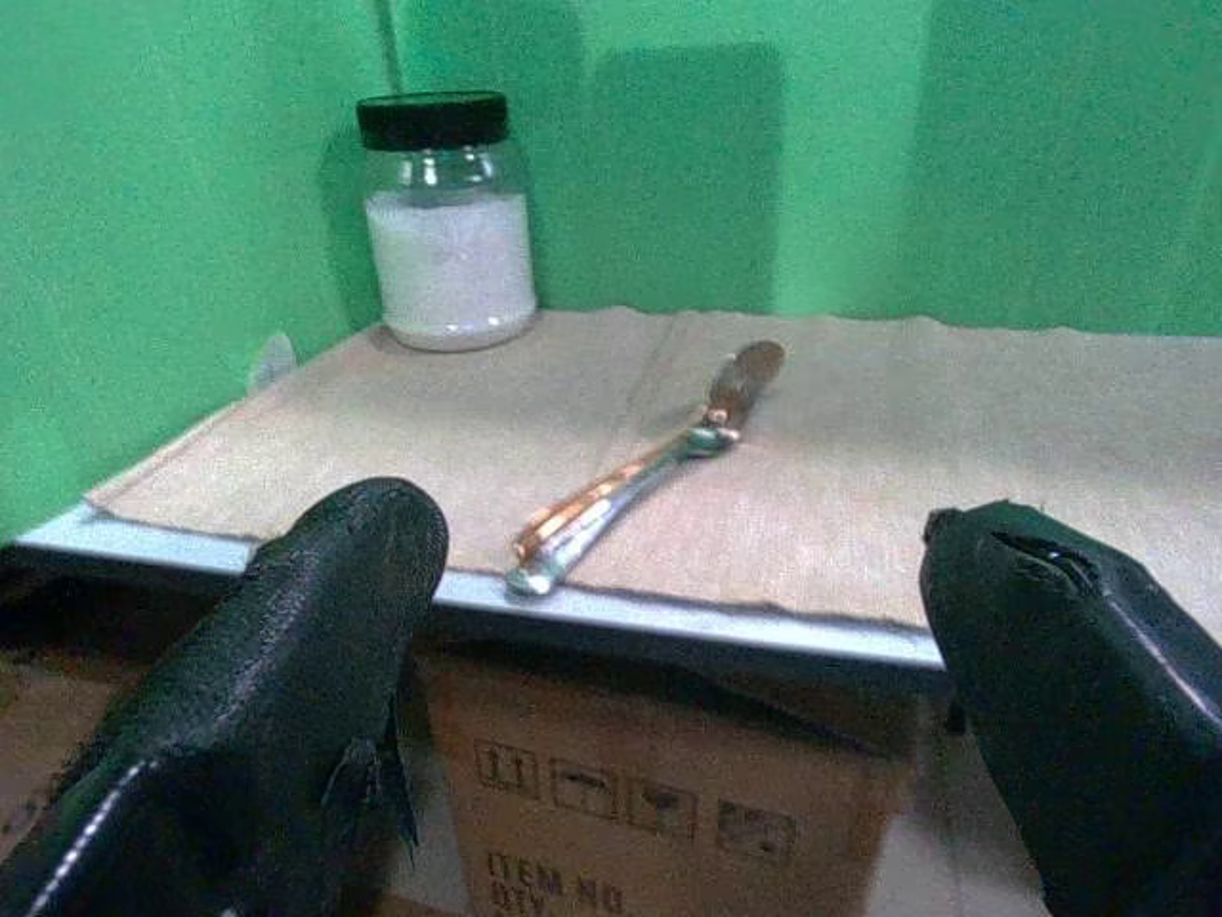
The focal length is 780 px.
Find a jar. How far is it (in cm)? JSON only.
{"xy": [451, 220], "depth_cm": 49.3}
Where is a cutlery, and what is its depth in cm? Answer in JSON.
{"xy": [640, 470], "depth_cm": 36.5}
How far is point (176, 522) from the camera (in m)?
0.36
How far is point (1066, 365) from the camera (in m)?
0.46
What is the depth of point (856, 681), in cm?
26.6
